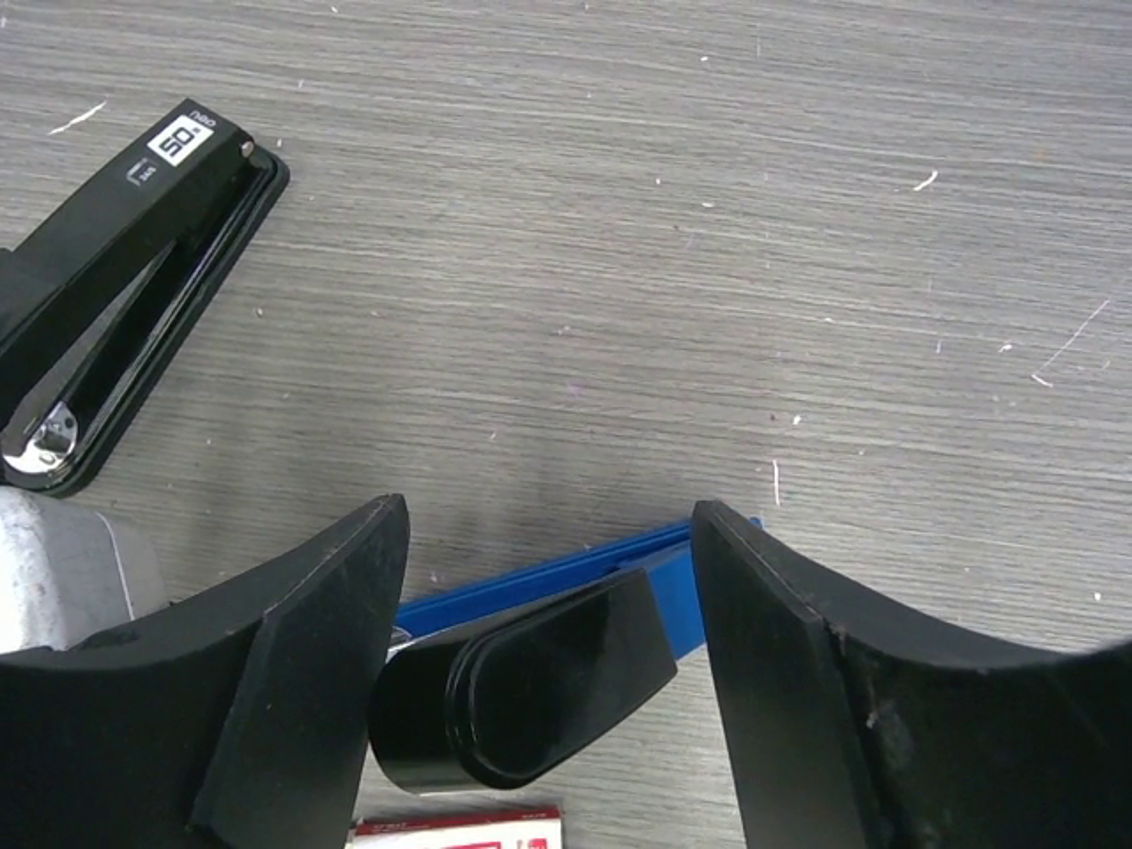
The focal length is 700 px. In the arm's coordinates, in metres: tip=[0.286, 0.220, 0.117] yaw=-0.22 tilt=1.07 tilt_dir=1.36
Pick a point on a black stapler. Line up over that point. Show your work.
Black stapler: pixel (112, 282)
Spot straight below the gripper: (557, 537)
Offset right in the picture ≈ -0.143 m
Offset up in the picture ≈ 0.080 m
Picture right, in the arm's axes = (cos(yaw), sin(yaw)) = (cos(-0.22), sin(-0.22)) = (0.976, -0.218)
Picture up, in the arm's axes = (-sin(yaw), cos(yaw)) = (0.218, 0.976)
Move = offset right × picture right + offset up × picture up = -0.143 × (0.976, -0.218) + 0.080 × (0.218, 0.976) = (-0.122, 0.109) m
Goal = tip + move = (0.286, 0.220) + (-0.122, 0.109) = (0.164, 0.329) m
Distance to move = √((-0.122)² + 0.109²) = 0.164 m
Already lined up (within 0.02 m)? 0.164 ≥ 0.02, so no
